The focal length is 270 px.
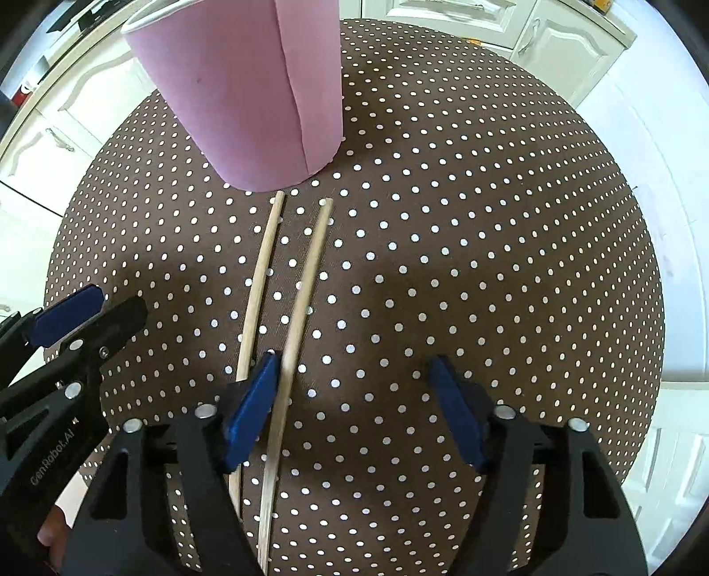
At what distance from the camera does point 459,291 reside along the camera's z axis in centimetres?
12.1

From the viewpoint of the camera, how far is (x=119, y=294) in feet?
0.389

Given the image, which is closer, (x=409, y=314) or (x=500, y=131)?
(x=409, y=314)

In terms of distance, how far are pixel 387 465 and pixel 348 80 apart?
0.226 m

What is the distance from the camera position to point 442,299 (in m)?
0.120

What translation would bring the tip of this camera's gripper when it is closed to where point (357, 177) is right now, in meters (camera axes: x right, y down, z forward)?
(0.001, -0.093, 0.001)

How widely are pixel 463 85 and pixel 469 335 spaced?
177 millimetres

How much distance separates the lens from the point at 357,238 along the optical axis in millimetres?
125

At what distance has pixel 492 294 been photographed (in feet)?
0.397

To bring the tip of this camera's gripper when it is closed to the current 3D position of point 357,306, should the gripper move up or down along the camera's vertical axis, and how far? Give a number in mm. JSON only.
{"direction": "up", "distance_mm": 29}

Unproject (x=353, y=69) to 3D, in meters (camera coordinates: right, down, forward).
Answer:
(0.000, -0.155, 0.147)

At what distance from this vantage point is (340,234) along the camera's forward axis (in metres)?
0.125

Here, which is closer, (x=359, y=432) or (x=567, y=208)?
(x=359, y=432)

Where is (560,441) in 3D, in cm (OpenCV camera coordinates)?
(6.4, 4.7, 5.6)

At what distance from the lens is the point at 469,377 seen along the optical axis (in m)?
0.114

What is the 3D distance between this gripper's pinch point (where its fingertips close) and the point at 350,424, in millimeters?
30

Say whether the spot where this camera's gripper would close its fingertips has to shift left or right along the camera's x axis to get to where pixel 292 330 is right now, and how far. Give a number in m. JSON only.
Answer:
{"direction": "left", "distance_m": 0.028}

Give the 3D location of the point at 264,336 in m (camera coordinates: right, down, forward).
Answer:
(-0.040, 0.022, 0.117)

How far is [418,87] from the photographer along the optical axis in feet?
0.474

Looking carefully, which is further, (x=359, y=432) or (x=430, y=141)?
(x=430, y=141)

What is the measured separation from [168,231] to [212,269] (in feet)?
0.134

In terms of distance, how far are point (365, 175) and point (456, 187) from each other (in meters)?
0.049

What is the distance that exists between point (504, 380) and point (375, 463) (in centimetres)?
7.3

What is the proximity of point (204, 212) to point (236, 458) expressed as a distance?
0.394ft

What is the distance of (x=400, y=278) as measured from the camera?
0.399ft
